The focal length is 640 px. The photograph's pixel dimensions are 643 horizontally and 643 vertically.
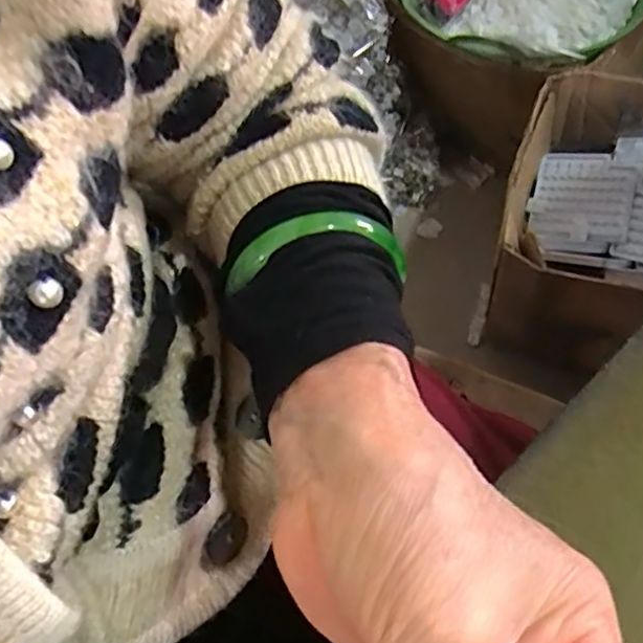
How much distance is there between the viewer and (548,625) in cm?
15.9

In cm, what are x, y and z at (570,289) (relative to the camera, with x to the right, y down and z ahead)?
(29.5, -3.8, 73.2)

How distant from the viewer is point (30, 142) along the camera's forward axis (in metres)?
0.174

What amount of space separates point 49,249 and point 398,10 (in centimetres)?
92.3

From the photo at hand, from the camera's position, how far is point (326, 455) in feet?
0.601

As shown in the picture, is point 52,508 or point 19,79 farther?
point 52,508

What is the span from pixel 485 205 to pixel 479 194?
0.024m

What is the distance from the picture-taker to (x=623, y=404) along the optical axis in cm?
25.2

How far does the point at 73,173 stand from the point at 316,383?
0.093m

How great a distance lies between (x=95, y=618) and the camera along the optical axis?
0.271 meters

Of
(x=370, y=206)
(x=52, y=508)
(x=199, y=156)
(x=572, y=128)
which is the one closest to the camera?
(x=52, y=508)

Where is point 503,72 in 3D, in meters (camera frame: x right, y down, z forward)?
(0.254, -0.348, 0.850)

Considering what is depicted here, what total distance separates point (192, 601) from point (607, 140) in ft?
2.791

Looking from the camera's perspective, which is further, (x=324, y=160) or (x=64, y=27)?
(x=324, y=160)

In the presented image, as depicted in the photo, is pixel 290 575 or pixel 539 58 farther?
pixel 539 58

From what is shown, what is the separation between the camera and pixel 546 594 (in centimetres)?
16.1

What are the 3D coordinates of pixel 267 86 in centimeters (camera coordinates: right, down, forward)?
(-2.3, -10.2, 27.3)

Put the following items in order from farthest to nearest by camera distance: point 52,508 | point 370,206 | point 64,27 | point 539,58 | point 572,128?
point 572,128 > point 539,58 > point 370,206 > point 52,508 > point 64,27

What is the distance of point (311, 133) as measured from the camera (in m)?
0.274

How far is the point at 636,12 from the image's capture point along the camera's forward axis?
84.7cm

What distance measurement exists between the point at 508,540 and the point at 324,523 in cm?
4.8

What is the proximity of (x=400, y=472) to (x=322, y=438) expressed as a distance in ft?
0.096

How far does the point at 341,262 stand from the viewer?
23.2cm
